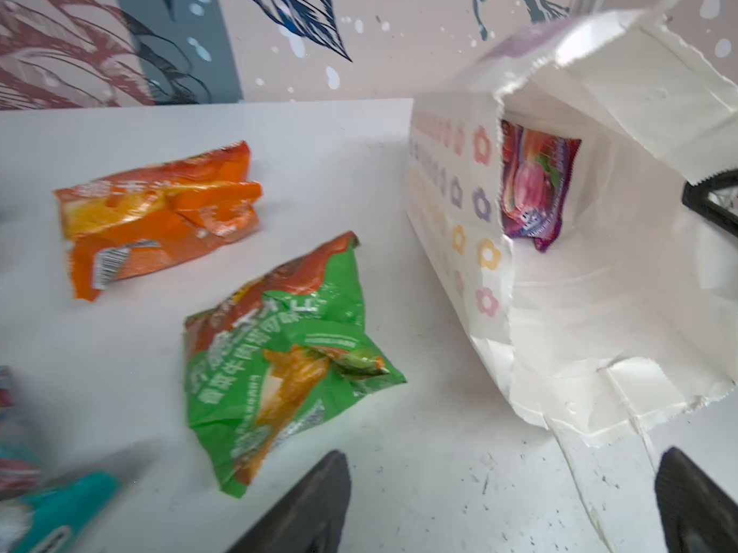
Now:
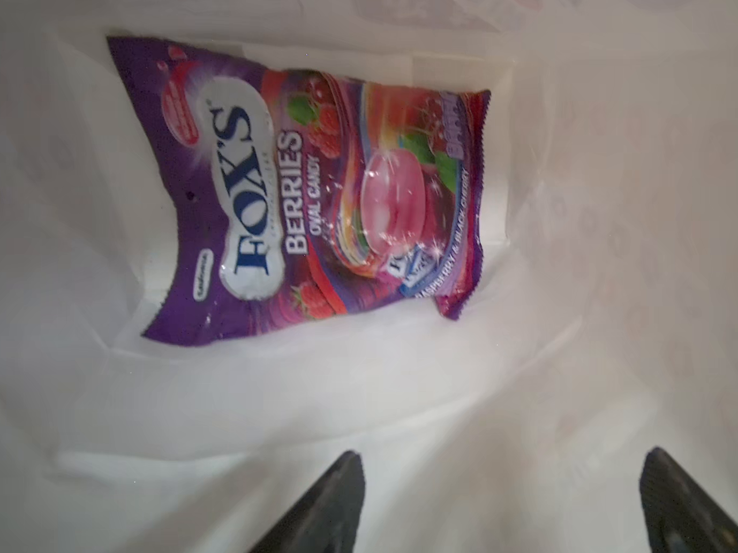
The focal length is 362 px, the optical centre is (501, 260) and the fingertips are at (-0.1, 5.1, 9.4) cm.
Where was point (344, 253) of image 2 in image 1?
[504, 205]
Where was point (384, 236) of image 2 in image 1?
[522, 201]
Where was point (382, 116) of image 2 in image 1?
[530, 145]
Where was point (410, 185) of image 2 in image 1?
[536, 180]
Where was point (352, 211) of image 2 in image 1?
[510, 187]
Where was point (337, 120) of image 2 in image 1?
[511, 144]
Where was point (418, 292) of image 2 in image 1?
[530, 232]
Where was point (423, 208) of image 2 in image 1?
[541, 192]
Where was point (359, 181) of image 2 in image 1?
[515, 173]
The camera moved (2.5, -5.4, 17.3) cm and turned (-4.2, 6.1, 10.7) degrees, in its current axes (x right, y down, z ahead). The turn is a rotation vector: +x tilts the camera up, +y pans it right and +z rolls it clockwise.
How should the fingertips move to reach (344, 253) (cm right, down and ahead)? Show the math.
In image 1: (504, 205)
Lens distortion: small
Without the rotation = (504, 205) rotated by (4.2, -6.1, -10.7) degrees = (452, 181)
Disparity in x = 452 - 344 = 108 px
Pixels from centre = 452 - 501 = -49 px
Depth = (focal length * move right - pixels from centre * move ahead) / disparity = (362 * 2.5 - (-49) * 17.3) / 108 = (905 - (-847.7)) / 108 = 1752.7 / 108 = 16.2 cm
Right of the camera = (x - centre x) * depth / focal length = (344 - 501) * 16.2 / 362 = -7.0 cm
Down from the camera = (y - centre y) * depth / focal length = (253 - 260) * 16.2 / 362 = -0.3 cm
From the fingertips = (right, down, depth) - fingertips = (-7.0, -0.3, 16.2) - (-0.1, 5.1, 9.4) = (-6.9, -5.4, 6.8) cm
Is that point where the fingertips would close? no
